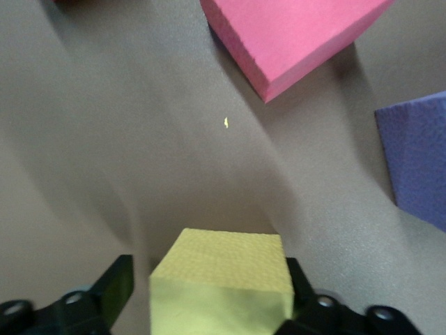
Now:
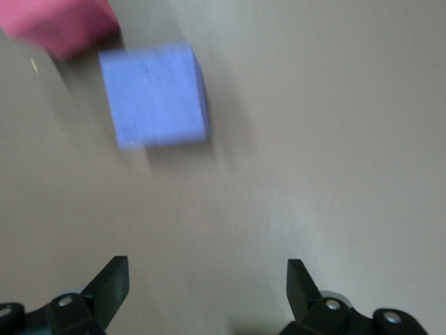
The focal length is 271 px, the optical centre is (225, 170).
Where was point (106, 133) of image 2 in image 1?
[338, 210]
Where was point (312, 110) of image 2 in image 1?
out of view
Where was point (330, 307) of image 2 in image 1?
on the gripper
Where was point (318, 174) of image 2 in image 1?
out of view
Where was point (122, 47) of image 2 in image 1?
[362, 78]
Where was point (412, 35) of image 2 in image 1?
out of view
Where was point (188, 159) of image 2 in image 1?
out of view
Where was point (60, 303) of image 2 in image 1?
on the gripper
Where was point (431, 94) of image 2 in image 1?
out of view
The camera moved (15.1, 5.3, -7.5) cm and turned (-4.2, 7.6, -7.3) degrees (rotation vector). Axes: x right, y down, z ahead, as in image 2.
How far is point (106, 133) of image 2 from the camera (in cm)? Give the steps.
Same point in image 1: (338, 210)
Lens distortion: small
Without the rotation = (338, 210) rotated by (4.2, -7.6, 7.3) degrees = (293, 200)
Parallax in x = 293 - 106 = 187 px
Pixels from centre = 293 - 225 = 68 px
Depth = (focal length * move right - pixels from centre * move ahead) / parallax = (271 * 15.1 - 68 * (-7.5)) / 187 = (4092.1 - (-510)) / 187 = 4602.1 / 187 = 24.6 cm
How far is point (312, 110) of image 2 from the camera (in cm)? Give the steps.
Same point in image 1: out of view, so can't triangulate
Depth ≈ 24.2 cm
